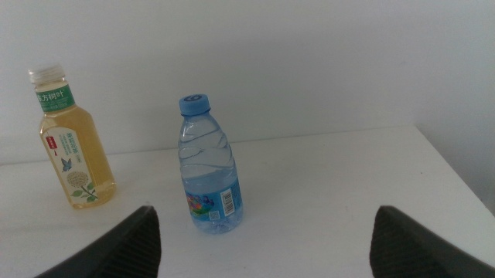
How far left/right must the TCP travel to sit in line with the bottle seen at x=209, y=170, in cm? 5 cm to the left.
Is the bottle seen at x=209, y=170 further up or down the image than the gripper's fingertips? Up.
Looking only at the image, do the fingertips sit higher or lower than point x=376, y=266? Higher.
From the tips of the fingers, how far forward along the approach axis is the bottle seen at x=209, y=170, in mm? 247 mm.
